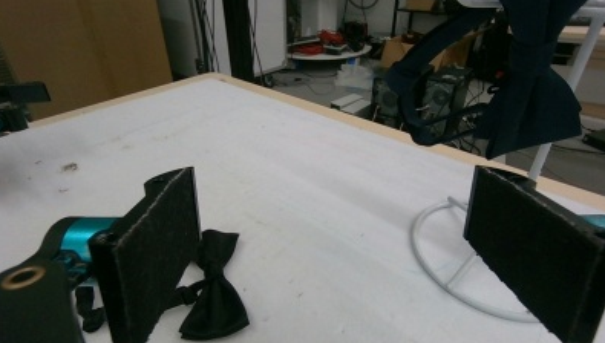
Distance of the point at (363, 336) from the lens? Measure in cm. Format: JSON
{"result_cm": 23.2}
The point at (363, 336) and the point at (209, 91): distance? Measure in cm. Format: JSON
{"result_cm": 55.4}
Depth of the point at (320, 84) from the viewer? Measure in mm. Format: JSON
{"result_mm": 2603}
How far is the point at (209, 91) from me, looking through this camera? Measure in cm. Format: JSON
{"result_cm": 65.6}
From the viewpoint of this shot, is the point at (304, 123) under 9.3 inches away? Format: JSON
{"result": false}
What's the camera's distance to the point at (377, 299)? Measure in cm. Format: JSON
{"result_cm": 25.7}
